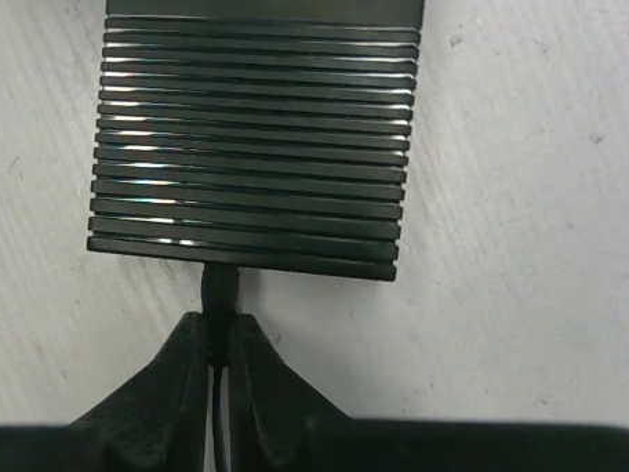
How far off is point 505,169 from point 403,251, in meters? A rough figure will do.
approx. 0.03 meters

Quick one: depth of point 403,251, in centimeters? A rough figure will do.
approx. 15 centimeters

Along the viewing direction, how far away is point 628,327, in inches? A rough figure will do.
approx. 6 inches

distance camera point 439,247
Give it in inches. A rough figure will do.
approx. 6 inches

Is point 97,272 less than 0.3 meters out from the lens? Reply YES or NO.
YES

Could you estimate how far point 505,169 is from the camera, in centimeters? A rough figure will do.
approx. 15 centimeters

